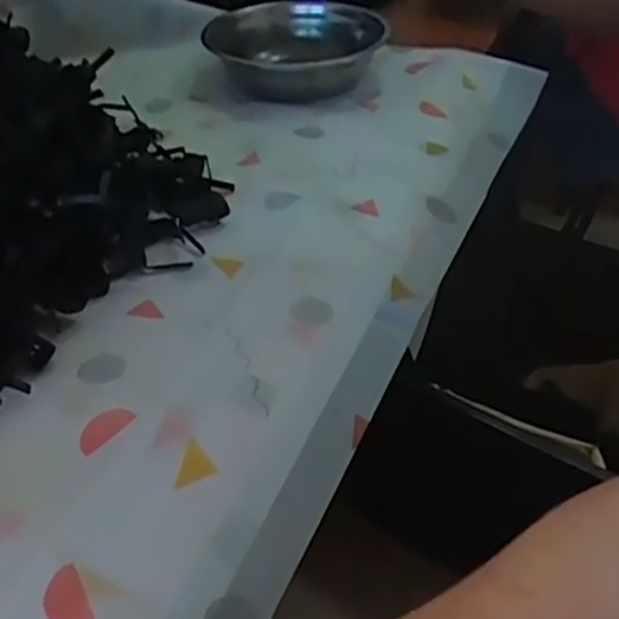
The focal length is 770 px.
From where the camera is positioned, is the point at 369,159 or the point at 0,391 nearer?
the point at 0,391

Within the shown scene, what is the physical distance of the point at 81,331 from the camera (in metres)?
0.55

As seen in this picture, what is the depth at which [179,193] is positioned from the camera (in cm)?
66.5

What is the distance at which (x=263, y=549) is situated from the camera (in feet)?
1.33

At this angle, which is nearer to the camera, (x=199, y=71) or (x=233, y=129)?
(x=233, y=129)

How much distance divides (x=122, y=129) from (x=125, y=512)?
396mm

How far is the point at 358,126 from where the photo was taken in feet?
2.54

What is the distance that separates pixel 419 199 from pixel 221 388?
287mm

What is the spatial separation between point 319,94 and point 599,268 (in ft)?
1.64

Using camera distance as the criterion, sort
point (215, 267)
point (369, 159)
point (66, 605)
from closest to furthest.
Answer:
point (66, 605), point (215, 267), point (369, 159)

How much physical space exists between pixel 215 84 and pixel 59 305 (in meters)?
0.42

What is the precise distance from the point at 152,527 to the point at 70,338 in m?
0.18

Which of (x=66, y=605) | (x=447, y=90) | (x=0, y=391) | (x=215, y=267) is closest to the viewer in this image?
(x=66, y=605)

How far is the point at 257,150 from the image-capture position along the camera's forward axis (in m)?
0.73

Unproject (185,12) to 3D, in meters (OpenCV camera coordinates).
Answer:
(-0.148, -0.354, 0.913)

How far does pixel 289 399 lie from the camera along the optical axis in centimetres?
48.0

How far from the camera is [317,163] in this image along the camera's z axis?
2.349 ft

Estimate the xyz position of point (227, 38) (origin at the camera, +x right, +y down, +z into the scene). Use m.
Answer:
(-0.091, -0.300, 0.849)

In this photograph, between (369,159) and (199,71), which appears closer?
(369,159)

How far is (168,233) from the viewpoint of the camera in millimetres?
623

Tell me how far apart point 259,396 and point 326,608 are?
0.59 metres

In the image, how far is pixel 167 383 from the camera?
0.50 meters

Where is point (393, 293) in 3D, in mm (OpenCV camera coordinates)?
(63, -12, 575)
